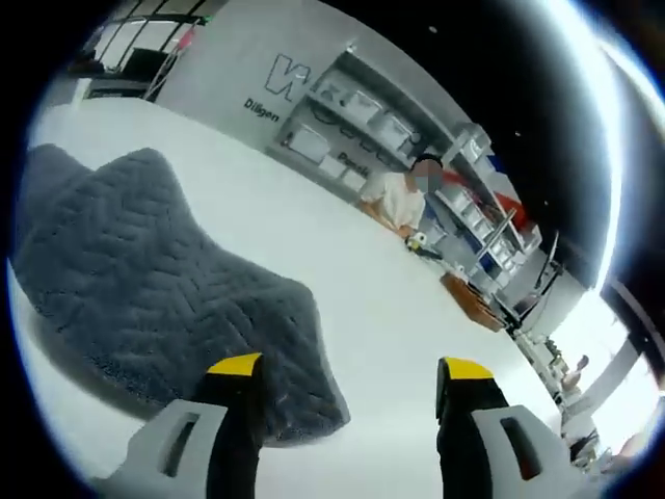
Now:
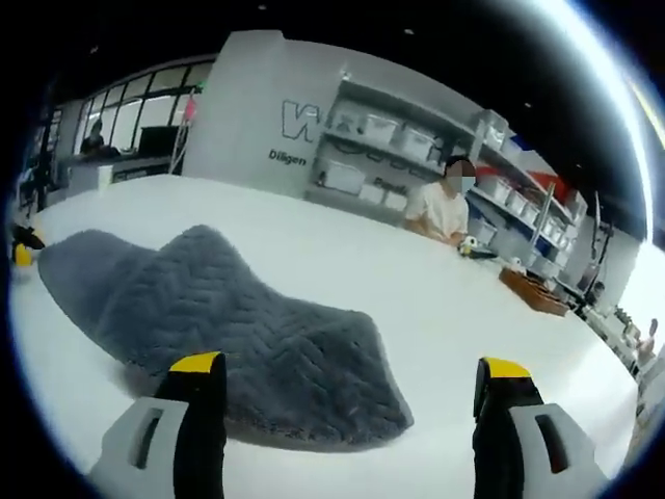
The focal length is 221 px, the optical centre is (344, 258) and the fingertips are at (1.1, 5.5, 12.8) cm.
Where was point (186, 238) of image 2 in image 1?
[130, 161]
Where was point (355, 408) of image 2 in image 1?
[284, 396]
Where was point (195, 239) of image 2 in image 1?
[139, 164]
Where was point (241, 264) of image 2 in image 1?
[181, 203]
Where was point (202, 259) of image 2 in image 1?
[140, 188]
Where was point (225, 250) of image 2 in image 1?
[167, 182]
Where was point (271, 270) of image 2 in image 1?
[213, 219]
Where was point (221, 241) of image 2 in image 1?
[165, 172]
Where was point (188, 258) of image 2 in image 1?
[124, 184]
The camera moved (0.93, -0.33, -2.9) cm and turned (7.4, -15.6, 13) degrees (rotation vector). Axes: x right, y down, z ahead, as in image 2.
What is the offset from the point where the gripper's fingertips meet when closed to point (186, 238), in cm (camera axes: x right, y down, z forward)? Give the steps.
Match in image 1: (130, 161)
Lens distortion: too large to triangulate
Depth ~ 17.6 cm
Right of the camera ~ -15.6 cm
Down from the camera ~ -2.0 cm
From the fingertips = (right, down, depth) - fingertips = (-15.6, -2.0, 17.6) - (1.1, 5.5, 12.8) = (-16.7, -7.5, 4.8) cm
Between the fingers? no
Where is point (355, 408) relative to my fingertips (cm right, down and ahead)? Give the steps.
Match in image 1: (284, 396)
Lens distortion: large, but it has little effect on this depth
Corrected for the turn = (284, 396) rotated by (-7.4, 15.6, -13) degrees = (381, 440)
Parallax in y = 440 - 408 = 32 px
Pixels from centre = 440 - 258 = 182 px
Depth = (focal length * move down - pixels from centre * move ahead) / parallax = (221 * (-0.33) - 182 * (-2.9)) / 32 = (-72.93 - (-527.8)) / 32 = 454.87 / 32 = 14.2 cm
Right of the camera ~ 0.9 cm
Down from the camera ~ 11.5 cm
From the fingertips = (right, down, depth) - fingertips = (0.9, 11.5, 14.2) - (1.1, 5.5, 12.8) = (-0.2, 6.0, 1.4) cm
Between the fingers? no
